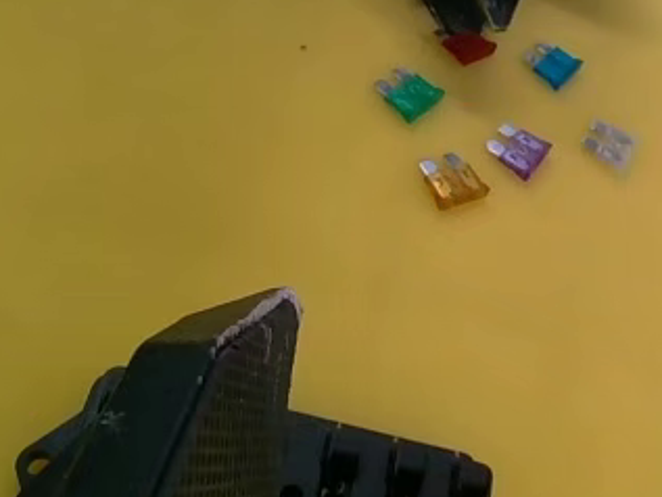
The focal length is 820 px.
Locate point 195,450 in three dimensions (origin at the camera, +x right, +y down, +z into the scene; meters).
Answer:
(-0.011, 0.017, 0.070)

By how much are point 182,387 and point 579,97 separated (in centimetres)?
25.3

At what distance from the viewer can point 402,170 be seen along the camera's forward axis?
0.836 ft

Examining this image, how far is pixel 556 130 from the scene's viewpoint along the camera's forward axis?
28.1 cm

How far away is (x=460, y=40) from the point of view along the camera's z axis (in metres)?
0.288

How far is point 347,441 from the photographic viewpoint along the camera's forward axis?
0.598ft

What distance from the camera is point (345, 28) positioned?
27.9 cm

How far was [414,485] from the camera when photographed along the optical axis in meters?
0.182

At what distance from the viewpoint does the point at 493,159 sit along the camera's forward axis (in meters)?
0.267

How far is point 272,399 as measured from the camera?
0.098 meters

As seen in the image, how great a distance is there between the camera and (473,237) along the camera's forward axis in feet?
0.817

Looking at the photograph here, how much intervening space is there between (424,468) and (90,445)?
0.125 m

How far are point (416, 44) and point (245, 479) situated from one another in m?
0.223

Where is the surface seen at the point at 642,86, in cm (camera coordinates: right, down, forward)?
(12.3, -6.5, 30.8)

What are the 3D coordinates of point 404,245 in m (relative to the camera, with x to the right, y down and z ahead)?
(0.022, -0.001, 0.241)
